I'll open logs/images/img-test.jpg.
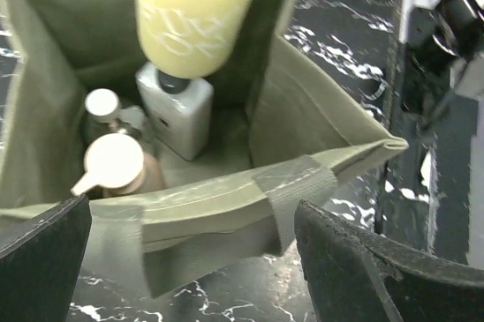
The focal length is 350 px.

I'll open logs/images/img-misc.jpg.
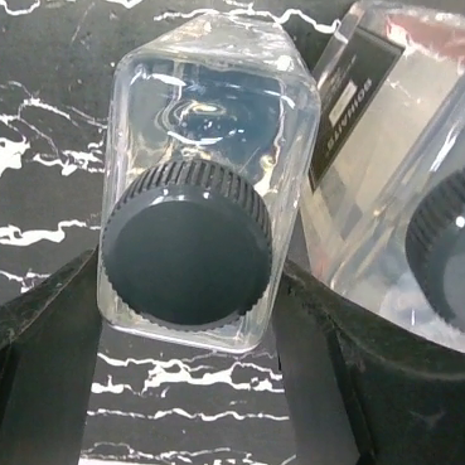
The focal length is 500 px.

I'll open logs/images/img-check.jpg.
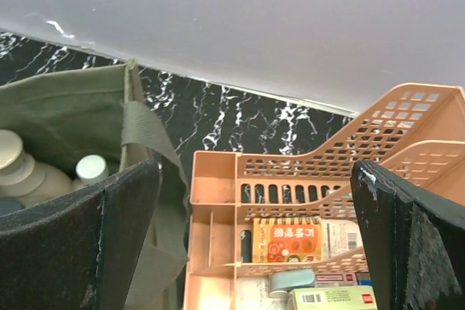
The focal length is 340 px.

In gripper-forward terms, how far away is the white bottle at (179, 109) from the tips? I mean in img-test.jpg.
7.5 inches.

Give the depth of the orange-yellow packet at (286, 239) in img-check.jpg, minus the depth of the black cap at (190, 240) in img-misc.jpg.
15.8 inches.

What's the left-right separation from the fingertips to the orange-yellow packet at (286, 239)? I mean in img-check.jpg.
1.1 inches to the right.

